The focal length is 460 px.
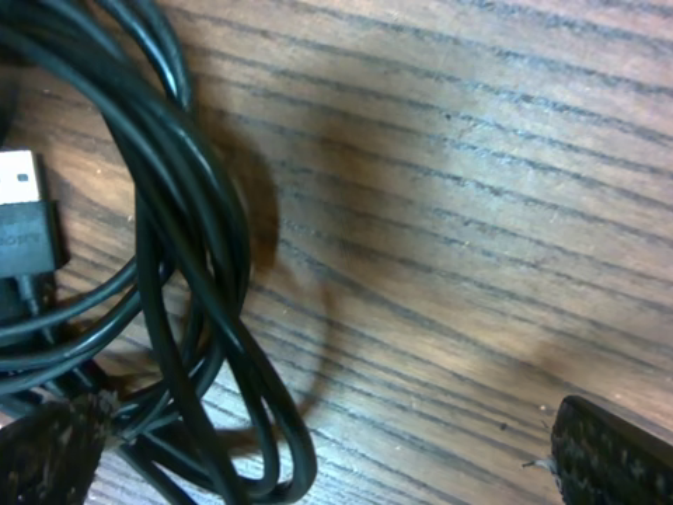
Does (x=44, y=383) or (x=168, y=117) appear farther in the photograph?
(x=44, y=383)

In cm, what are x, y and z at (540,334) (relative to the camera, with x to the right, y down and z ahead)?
(5.0, 2.0, 11.1)

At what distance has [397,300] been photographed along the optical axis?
11.3 centimetres

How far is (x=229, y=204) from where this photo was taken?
10.1cm

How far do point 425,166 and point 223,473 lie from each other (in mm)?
83

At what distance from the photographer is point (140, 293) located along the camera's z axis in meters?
0.102

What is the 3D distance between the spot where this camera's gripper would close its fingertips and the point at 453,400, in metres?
0.037

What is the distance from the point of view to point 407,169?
107 millimetres

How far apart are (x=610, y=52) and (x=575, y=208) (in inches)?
1.37

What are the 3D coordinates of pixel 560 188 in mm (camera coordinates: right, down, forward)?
(52, -15, 105)

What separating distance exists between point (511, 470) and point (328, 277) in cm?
7.0

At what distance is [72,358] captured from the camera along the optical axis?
115 millimetres

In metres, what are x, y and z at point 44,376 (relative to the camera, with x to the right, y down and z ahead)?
(-0.075, 0.032, 0.116)

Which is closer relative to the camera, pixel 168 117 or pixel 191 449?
pixel 168 117

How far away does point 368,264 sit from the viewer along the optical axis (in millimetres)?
112

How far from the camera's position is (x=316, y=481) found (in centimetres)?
12.3

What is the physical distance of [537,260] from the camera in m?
0.108

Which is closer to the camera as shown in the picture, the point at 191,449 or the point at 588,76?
the point at 588,76

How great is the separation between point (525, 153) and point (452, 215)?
0.022 meters

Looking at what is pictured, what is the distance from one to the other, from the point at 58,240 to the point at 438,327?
0.100m

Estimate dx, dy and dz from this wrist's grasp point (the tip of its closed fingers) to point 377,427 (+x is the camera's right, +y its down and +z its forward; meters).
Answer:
(0.011, 0.011, 0.024)

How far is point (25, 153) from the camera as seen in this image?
110 millimetres

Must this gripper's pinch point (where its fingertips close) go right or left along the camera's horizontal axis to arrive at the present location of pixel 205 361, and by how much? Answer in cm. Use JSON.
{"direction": "left", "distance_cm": 3.2}

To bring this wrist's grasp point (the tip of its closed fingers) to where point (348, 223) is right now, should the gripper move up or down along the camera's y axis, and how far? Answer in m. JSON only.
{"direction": "up", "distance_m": 0.041}

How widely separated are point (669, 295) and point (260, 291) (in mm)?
99
